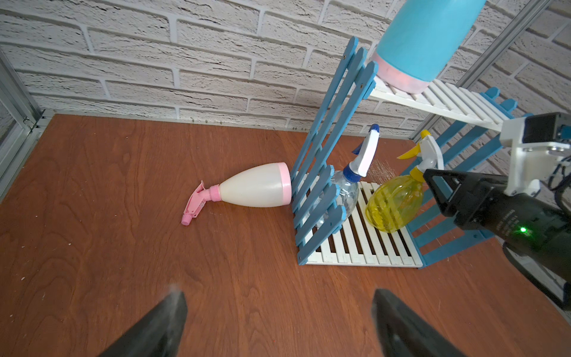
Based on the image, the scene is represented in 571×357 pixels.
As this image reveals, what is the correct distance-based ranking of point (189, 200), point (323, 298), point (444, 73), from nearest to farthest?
point (323, 298) → point (189, 200) → point (444, 73)

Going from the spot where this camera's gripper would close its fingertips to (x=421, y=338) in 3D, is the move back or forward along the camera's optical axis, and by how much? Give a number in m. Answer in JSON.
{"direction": "back", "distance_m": 0.029}

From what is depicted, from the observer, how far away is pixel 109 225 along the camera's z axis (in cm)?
33.1

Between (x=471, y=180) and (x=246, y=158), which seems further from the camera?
(x=246, y=158)

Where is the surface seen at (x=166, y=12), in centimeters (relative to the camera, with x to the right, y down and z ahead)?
(-21.8, -30.5, 38.0)

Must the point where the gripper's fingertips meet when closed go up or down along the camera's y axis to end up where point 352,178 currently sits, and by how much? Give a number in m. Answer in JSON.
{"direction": "up", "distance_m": 0.059}

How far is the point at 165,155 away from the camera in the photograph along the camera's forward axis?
444 millimetres

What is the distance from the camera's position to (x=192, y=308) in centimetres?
29.6

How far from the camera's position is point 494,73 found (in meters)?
0.645

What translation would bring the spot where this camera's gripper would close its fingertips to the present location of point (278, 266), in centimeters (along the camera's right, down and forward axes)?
(-0.6, 9.0, 27.2)

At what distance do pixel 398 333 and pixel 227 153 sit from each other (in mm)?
470

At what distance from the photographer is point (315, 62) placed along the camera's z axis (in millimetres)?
528

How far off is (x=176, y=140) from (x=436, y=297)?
65.6 centimetres

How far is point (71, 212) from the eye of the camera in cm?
32.8

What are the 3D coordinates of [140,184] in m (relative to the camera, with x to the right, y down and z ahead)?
(-0.272, 0.001, 0.388)

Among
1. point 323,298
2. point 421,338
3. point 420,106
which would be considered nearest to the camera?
point 421,338

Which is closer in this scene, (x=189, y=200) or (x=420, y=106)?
(x=420, y=106)

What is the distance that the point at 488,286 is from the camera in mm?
474

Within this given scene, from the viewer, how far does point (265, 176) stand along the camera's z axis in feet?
1.252

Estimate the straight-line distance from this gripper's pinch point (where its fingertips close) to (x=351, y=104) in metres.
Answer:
0.247

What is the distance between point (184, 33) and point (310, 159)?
0.354 meters

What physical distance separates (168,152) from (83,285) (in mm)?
263

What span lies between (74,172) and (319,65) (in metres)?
0.581

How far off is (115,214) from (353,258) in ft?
1.447

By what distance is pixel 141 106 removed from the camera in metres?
0.493

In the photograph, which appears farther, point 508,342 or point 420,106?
point 508,342

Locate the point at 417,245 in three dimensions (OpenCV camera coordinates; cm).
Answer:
(31.3, 13.1, 45.8)
